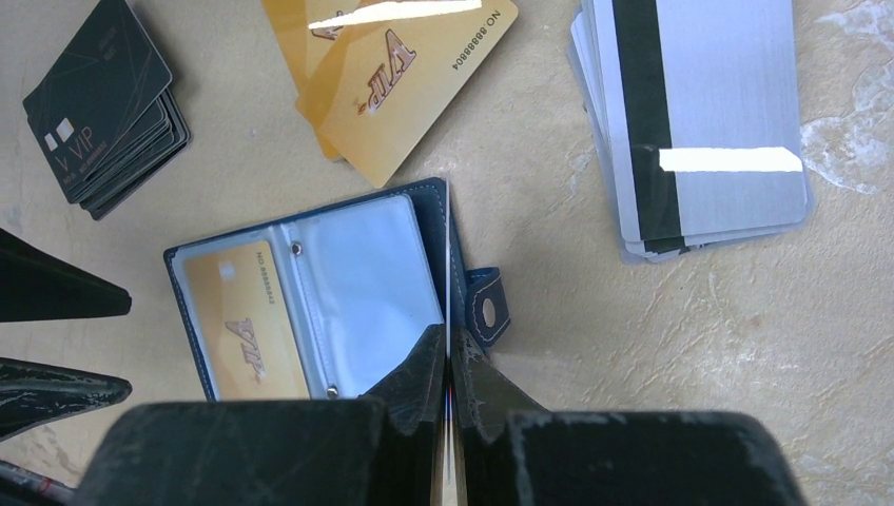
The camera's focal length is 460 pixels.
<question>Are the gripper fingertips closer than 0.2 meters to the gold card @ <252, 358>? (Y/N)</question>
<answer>Y</answer>
